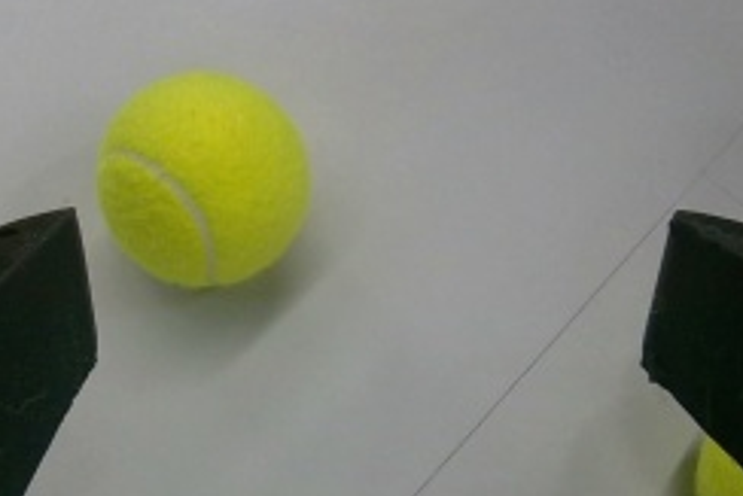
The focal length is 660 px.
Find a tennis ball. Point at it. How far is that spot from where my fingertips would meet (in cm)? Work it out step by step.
Where the fingertips would meet: pixel (358, 272), depth ≈ 10.8 cm
Tennis ball: pixel (205, 171), depth ≈ 17.9 cm
Ahead = object depth - fingertip depth = 17.9 - 10.8 = 7.1 cm
Right of the fingertips ≈ -3.8 cm
Down from the fingertips ≈ -3.1 cm
Distance = √(ahead² + right² + down²) = √(7.1² + (-3.8)² + (-3.1)²) = 8.6 cm
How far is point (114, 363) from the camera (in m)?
0.214
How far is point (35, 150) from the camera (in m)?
0.244
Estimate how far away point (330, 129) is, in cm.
26.4
